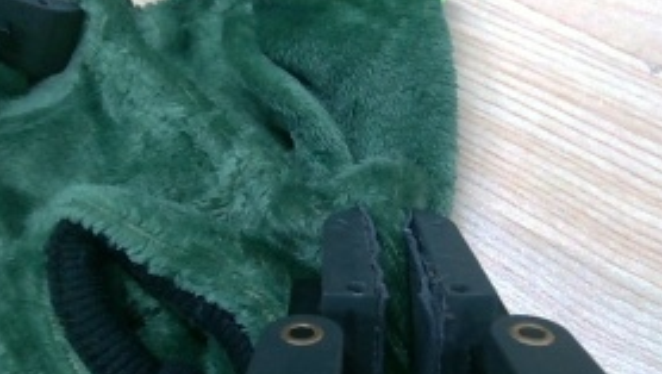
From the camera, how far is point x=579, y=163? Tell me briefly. Depth: 12.4 centimetres.
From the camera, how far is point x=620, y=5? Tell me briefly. About 14.6 centimetres from the camera.
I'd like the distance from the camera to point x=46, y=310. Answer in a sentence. It's 8.9 centimetres away.
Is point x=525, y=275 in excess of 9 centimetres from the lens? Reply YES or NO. YES.
